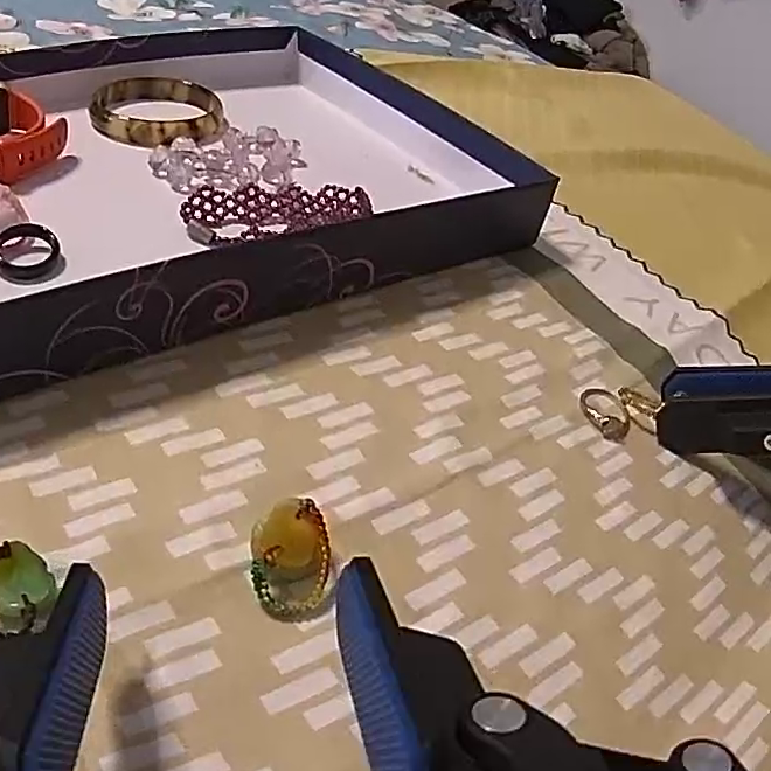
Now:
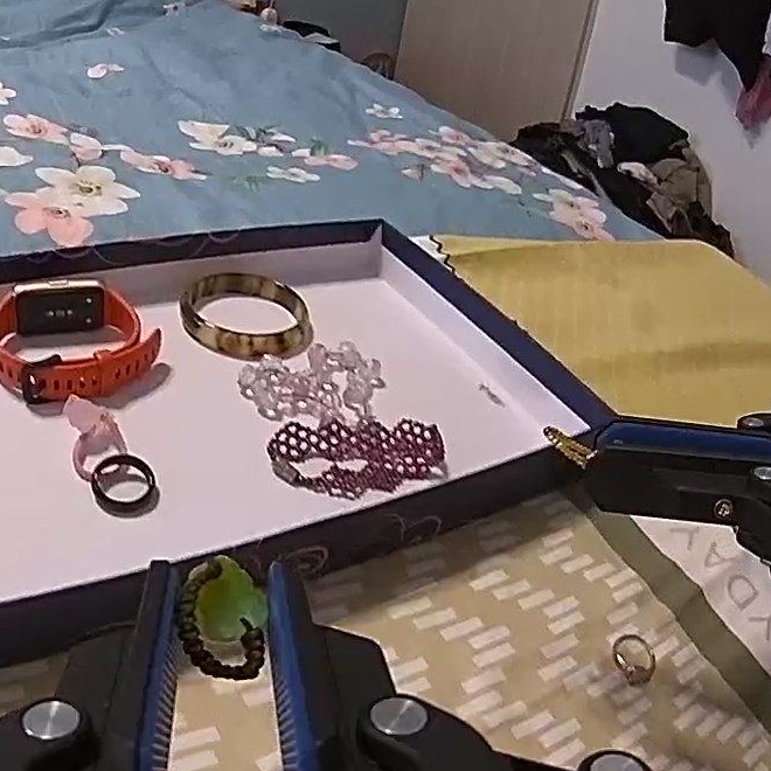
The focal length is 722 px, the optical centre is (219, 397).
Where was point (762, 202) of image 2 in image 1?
[702, 70]
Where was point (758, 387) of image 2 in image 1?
[703, 198]
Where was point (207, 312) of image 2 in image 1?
[117, 111]
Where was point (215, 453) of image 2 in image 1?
[126, 224]
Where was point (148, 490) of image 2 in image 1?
[52, 255]
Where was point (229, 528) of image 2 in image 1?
hidden
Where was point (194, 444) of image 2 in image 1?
[103, 217]
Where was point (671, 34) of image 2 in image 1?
out of view
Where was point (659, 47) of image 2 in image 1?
out of view
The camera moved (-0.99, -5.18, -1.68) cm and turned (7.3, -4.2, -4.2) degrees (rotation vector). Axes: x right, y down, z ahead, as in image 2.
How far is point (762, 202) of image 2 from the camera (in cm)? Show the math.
Same point in image 1: (702, 70)
Lens distortion: too large to triangulate
Estimated depth ≈ 132.7 cm
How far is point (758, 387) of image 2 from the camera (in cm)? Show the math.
Same point in image 1: (703, 198)
Lens distortion: too large to triangulate
Estimated depth ≈ 36.4 cm
